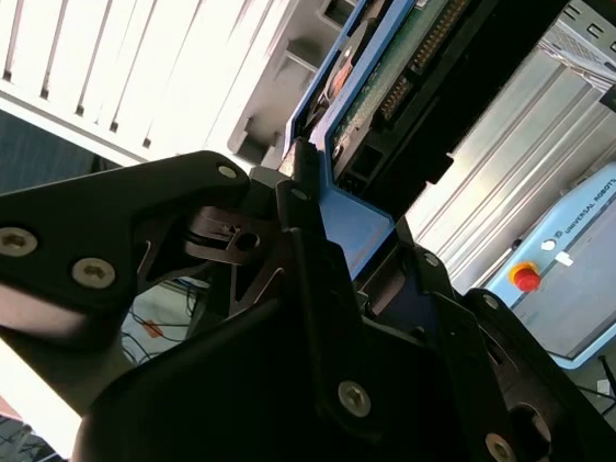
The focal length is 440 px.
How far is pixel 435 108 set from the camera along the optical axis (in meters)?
0.121

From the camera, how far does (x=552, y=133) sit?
492 mm

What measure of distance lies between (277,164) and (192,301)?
1091 mm

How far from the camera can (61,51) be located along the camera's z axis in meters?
0.452

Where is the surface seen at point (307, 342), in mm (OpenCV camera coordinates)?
(0, 19, 73)

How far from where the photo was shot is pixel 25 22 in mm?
437

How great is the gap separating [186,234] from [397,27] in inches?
3.71

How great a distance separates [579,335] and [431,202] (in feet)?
1.032

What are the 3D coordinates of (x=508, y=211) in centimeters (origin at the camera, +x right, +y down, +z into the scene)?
(25.5, -2.5, 54.9)

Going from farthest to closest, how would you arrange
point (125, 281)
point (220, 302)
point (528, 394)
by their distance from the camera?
point (220, 302) → point (528, 394) → point (125, 281)

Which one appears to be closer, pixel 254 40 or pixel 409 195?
pixel 409 195

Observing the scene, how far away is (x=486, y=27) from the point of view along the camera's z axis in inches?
4.35

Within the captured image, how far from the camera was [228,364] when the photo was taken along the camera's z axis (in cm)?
6.9

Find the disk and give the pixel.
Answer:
(348, 66)

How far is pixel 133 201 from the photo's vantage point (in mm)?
86

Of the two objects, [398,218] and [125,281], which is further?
[398,218]

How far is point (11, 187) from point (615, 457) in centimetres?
175.9

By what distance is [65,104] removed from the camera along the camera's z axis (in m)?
0.483
